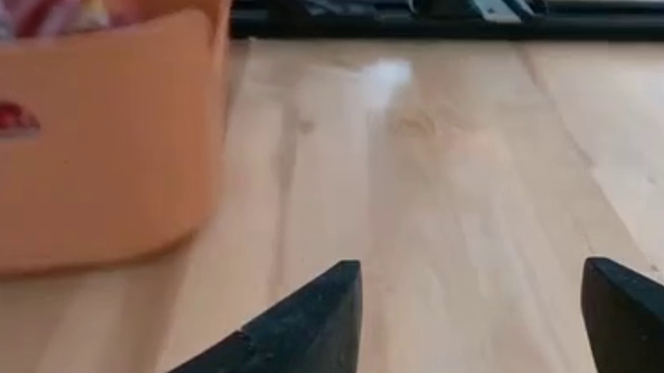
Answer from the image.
farther object (point (x=387, y=189) | point (x=420, y=297)) = point (x=387, y=189)
point (x=91, y=293) camera range (centimeters) = 27.4
point (x=152, y=199) observed depth (centimeters) = 26.3
point (x=121, y=314) camera distance (centimeters) = 26.3
point (x=96, y=18) range from camera (centimeters) = 30.0
point (x=234, y=248) distance to camera (centimeters) = 29.5
